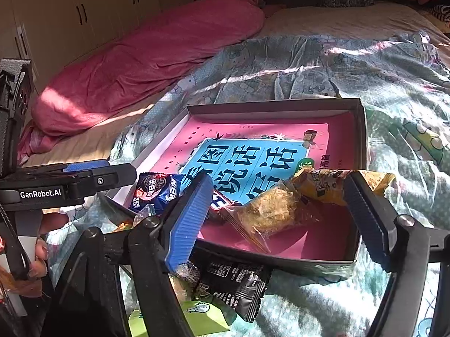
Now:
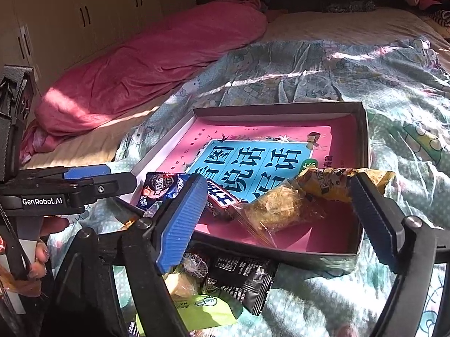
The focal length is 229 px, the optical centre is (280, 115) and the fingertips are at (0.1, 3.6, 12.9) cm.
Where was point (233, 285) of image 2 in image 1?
[225, 291]
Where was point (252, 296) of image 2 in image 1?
[245, 303]
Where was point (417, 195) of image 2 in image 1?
[418, 196]
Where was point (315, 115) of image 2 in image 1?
[312, 112]
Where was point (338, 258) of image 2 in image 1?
[334, 265]
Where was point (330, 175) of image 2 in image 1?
[326, 177]
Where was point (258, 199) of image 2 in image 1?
[251, 201]
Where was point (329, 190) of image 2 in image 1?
[325, 192]
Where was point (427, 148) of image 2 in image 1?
[428, 146]
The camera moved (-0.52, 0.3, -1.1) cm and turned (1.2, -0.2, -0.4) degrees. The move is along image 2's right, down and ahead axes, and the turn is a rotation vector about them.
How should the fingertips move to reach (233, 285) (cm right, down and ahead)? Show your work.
Same point in image 1: (225, 291)
Lens distortion: too large to triangulate
Depth by eye: about 14.1 cm
Right of the camera: about -3.7 cm
Down from the camera: about 13.5 cm
From the fingertips = (right, down, depth) - fingertips = (-3.7, 13.5, 14.1) - (0.1, 3.6, 12.9) = (-3.8, 9.9, 1.2) cm
Between the fingers? no
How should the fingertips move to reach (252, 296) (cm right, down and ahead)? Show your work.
Same point in image 1: (245, 303)
Lens distortion: too large to triangulate
Depth by eye: about 13.6 cm
Right of the camera: about -2.2 cm
Down from the camera: about 14.2 cm
From the fingertips = (right, down, depth) - fingertips = (-2.2, 14.2, 13.6) - (0.1, 3.6, 12.9) = (-2.3, 10.6, 0.7) cm
Between the fingers? no
